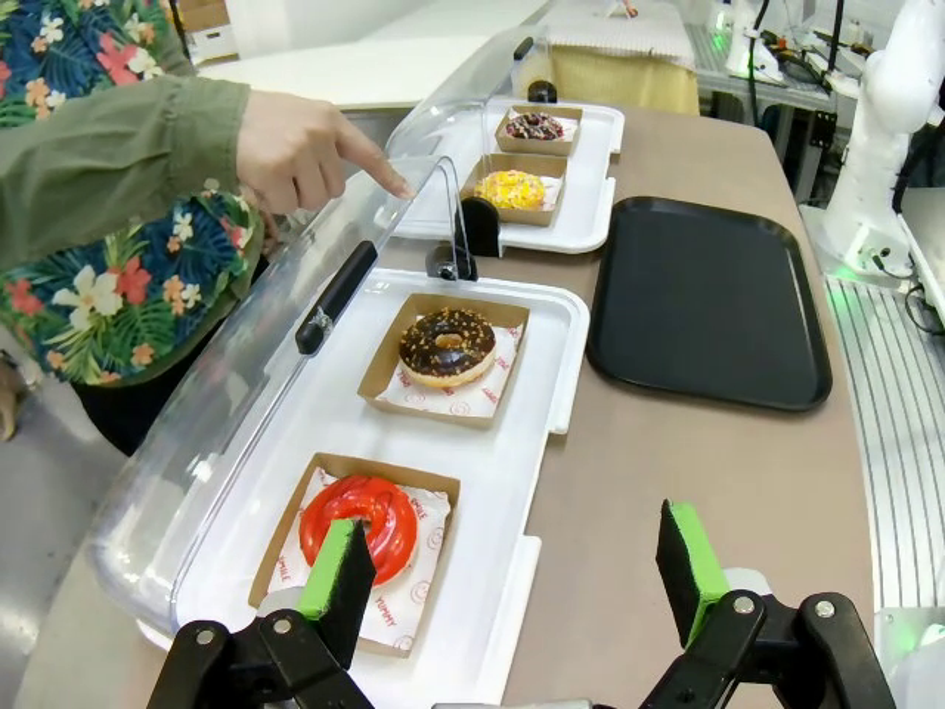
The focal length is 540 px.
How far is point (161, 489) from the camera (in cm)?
26.4
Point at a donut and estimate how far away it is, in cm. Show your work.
Pixel: (448, 347)
Edge pixels: (399, 348), (495, 348)
Span in pixels = 495 - 399 = 96 px
Physical span ≈ 9.3 cm
Distance from the camera = focal length * physical span / span in pixels = 540 * 9.3 / 96 = 52.3 cm
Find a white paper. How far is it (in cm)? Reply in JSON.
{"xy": [399, 601], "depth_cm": 37.2}
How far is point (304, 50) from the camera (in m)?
1.55
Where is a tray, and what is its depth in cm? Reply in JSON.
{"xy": [461, 658], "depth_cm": 34.1}
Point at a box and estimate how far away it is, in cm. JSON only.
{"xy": [421, 303], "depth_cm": 56.4}
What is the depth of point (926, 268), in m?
0.69
